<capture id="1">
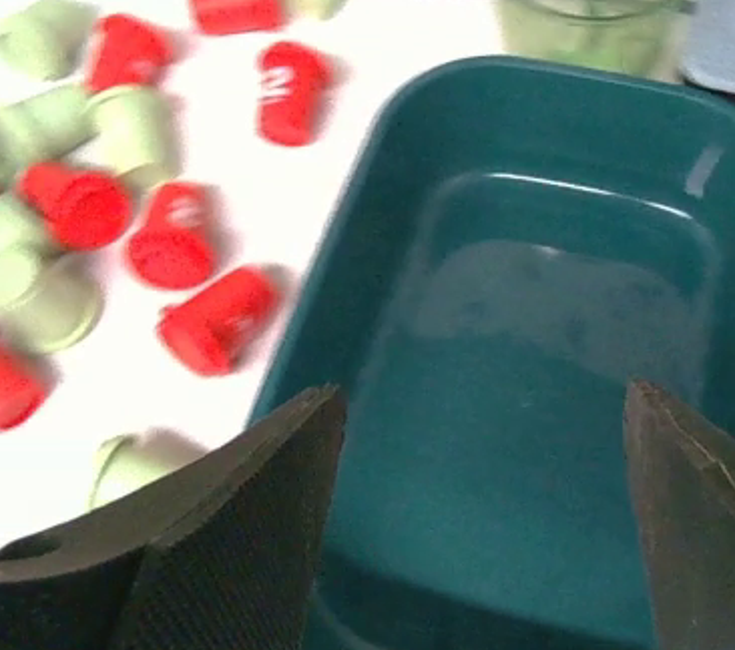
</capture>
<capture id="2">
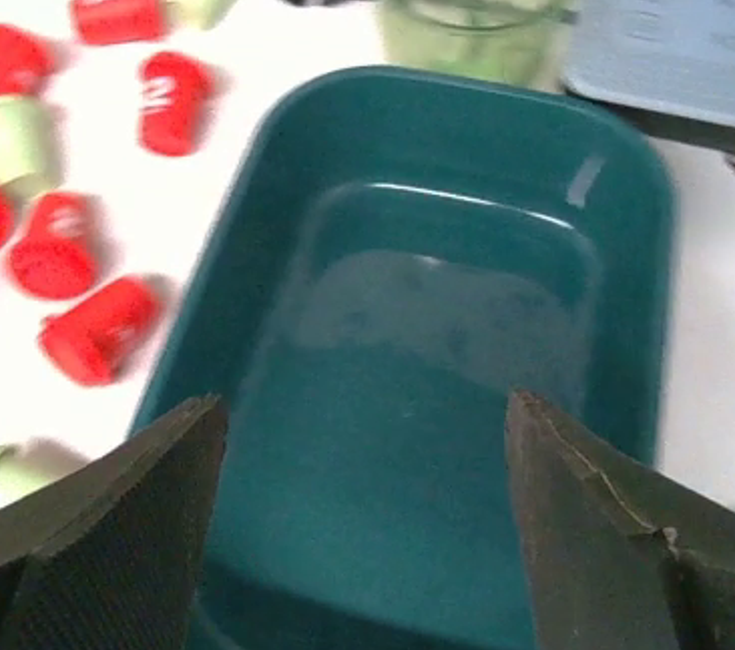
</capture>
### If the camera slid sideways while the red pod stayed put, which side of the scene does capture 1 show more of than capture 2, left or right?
left

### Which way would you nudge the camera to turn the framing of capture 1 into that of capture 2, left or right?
right

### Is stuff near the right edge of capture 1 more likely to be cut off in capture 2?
no

